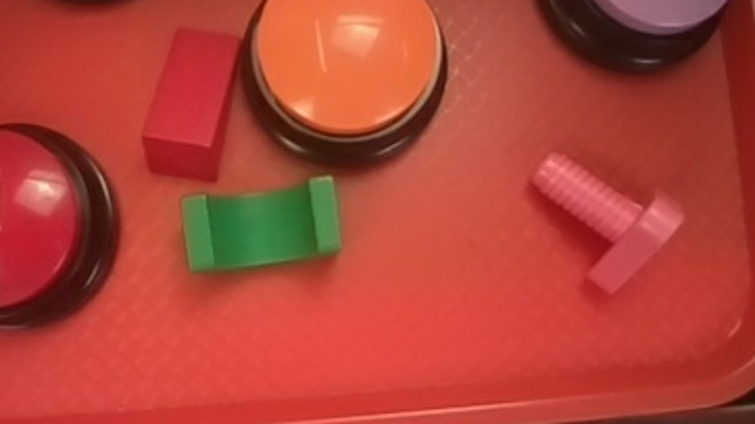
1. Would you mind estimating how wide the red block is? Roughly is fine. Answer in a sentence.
The span of the red block from edge to edge is 0.03 meters.
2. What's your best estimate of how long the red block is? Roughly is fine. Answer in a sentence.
The real-world length of the red block comes to approximately 0.06 meters.
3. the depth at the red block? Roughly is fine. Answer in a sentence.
The red block lies at roughly 0.29 meters from the camera.
